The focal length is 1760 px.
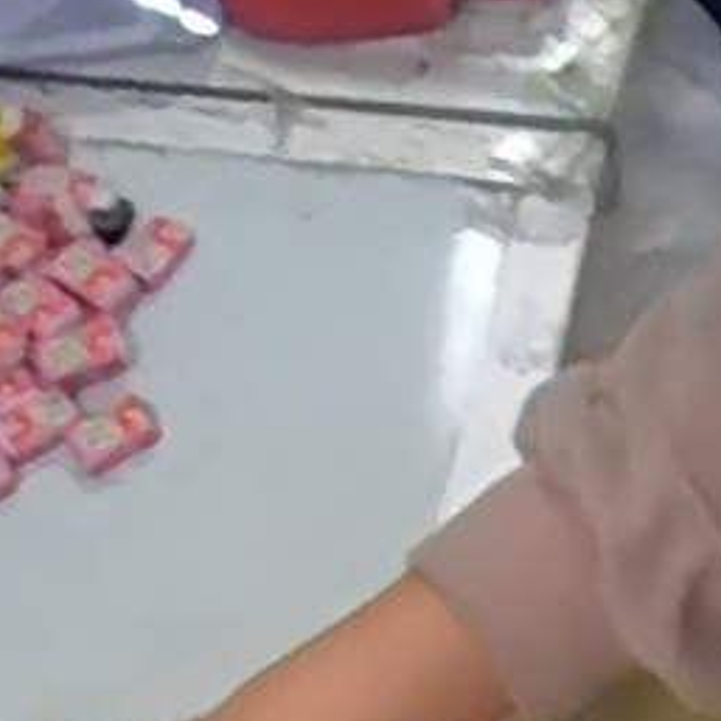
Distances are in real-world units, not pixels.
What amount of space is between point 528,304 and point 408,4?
0.133 metres

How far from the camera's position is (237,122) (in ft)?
2.071

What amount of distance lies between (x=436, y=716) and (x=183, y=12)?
0.299 metres

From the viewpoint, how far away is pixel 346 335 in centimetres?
58.5

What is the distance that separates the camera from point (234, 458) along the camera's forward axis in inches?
22.27

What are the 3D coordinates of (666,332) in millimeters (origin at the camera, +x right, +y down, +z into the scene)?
(81, -7, 469)

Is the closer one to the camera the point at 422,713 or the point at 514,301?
the point at 422,713

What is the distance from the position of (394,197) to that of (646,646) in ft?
0.703

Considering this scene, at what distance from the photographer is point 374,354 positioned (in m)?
0.583

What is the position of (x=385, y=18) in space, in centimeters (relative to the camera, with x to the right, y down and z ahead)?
(0.9, -12.4, 63.8)

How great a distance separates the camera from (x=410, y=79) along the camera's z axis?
0.629 meters

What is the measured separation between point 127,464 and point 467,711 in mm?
152

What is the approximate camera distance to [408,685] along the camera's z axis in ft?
1.489

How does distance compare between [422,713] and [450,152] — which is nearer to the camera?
[422,713]

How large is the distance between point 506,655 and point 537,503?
0.135 ft

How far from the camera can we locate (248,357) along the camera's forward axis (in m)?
0.576

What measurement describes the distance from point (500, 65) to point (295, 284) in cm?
11.5

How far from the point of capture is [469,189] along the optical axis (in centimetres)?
60.3

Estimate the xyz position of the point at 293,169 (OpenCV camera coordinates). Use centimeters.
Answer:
(-2.3, -6.6, 61.1)

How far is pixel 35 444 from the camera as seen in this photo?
1.836 ft

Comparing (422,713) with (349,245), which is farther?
(349,245)
